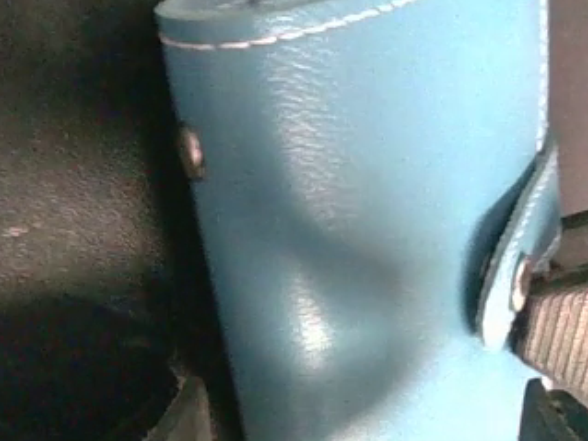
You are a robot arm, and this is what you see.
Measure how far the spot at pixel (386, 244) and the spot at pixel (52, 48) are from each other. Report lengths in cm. 4.6
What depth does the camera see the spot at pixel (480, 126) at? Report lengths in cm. 10.5
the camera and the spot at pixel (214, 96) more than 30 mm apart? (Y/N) Y
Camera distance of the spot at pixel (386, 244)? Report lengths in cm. 9.4
